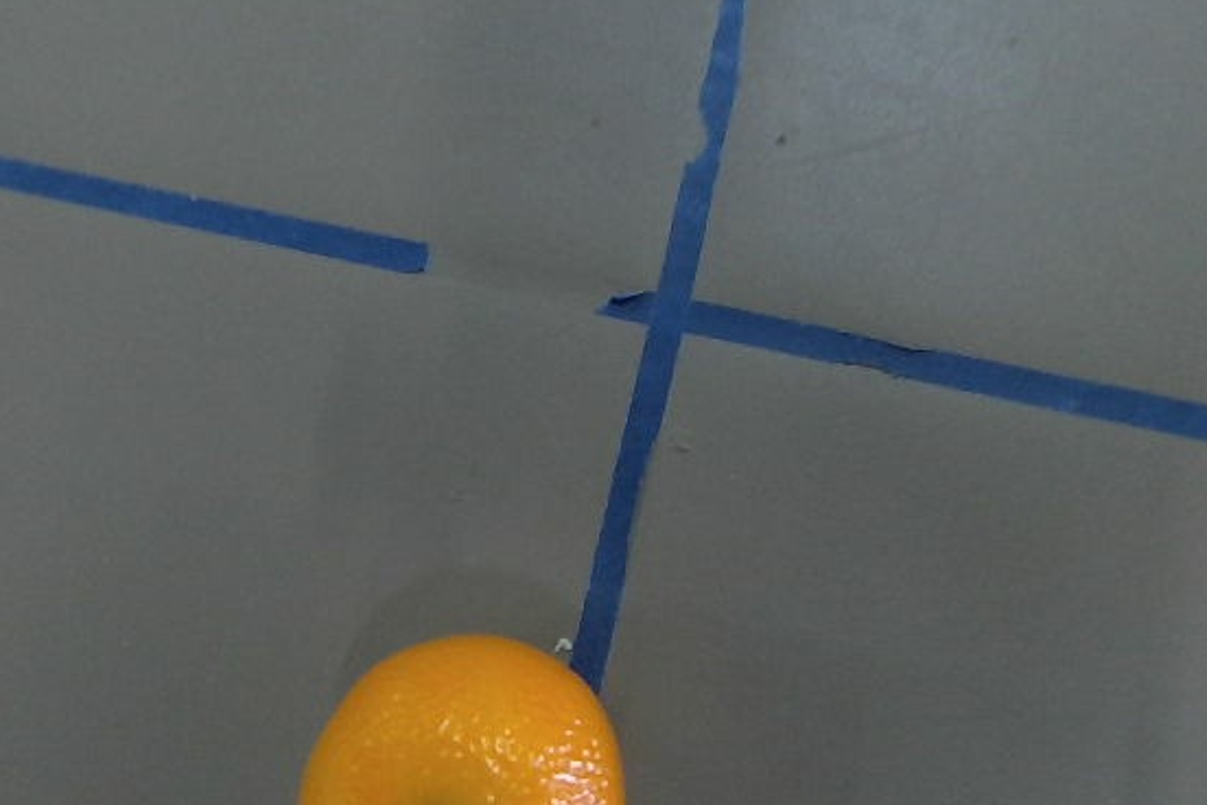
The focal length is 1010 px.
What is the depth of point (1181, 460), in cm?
27.1
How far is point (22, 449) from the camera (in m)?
0.290
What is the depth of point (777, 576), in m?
0.271
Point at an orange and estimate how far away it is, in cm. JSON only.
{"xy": [466, 762], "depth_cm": 24.5}
